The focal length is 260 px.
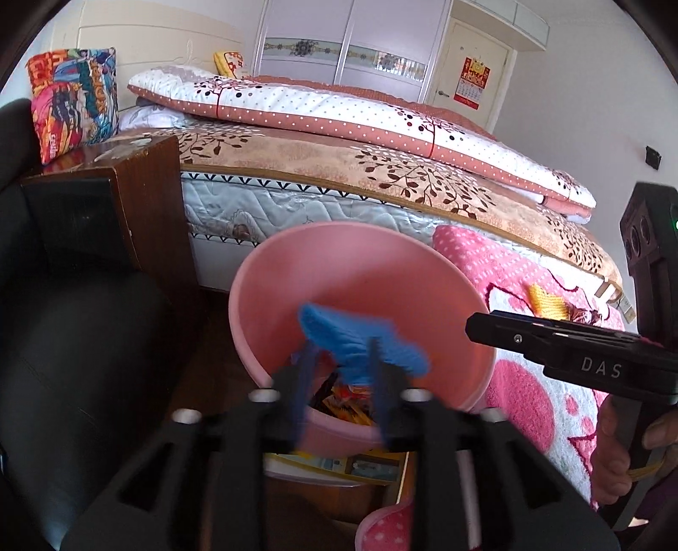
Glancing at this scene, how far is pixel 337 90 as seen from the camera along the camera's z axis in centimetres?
124.5

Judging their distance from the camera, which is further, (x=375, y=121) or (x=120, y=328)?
(x=375, y=121)

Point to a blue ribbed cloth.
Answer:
(360, 339)

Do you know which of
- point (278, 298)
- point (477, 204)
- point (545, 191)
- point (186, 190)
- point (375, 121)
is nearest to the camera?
point (278, 298)

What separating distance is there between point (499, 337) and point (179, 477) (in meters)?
0.16

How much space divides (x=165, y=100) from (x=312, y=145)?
50.6 centimetres

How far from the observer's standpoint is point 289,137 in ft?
1.88

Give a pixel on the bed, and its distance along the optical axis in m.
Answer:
(339, 170), 0.494 m

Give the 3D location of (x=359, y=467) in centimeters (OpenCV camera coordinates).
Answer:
(2.7, 26.0, 29.3)

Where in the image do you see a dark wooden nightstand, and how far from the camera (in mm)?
(144, 204), 336 mm

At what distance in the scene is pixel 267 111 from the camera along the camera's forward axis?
0.57m

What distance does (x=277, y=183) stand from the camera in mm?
484

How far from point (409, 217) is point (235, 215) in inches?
14.97

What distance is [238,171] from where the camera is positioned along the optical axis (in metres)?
0.46

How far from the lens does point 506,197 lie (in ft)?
2.06

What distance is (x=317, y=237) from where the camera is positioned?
0.27 metres

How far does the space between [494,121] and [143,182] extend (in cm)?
384.2

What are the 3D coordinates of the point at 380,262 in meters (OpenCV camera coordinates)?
(0.046, -0.020, 0.299)

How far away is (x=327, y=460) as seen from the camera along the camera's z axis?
0.968ft

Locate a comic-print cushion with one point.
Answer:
[72, 102]

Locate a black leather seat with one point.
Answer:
[76,339]

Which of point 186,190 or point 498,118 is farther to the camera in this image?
point 498,118

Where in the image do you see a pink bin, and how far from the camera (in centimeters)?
[297,271], 27.5 centimeters
